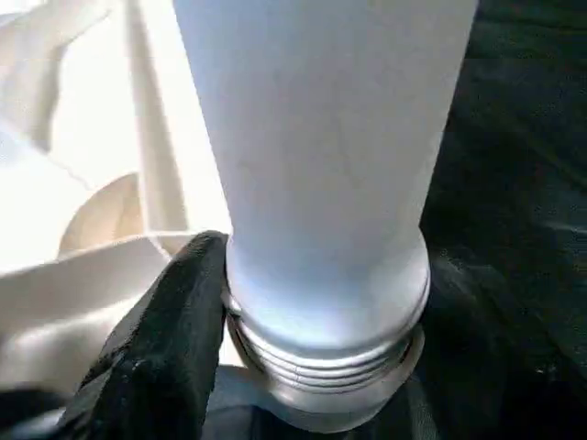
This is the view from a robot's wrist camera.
Q1. Measure how far point (578, 310) and point (560, 250) are from each other. (Unit: cm)
A1. 2.9

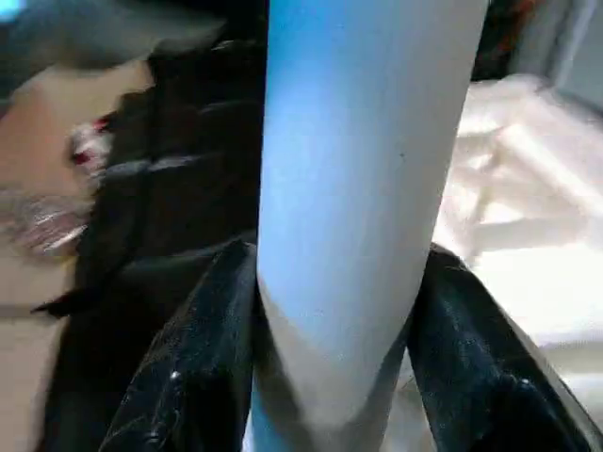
Q2. Measure how far the leg near (359, 189) and point (378, 97) are from each other. (Unit: cm)
A2. 1.6

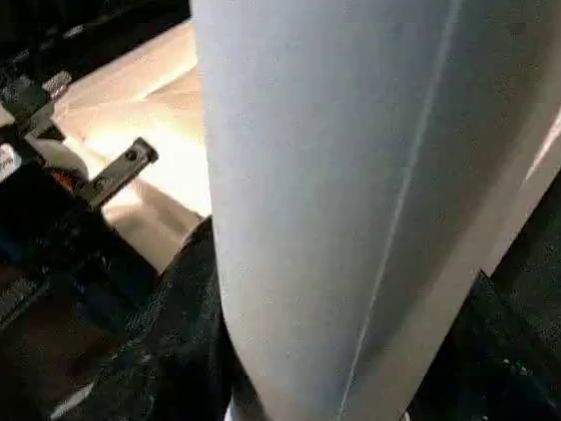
Q3. Measure how far the leg near (346, 188) and point (88, 324) are from each other. (Unit: cm)
A3. 22.7

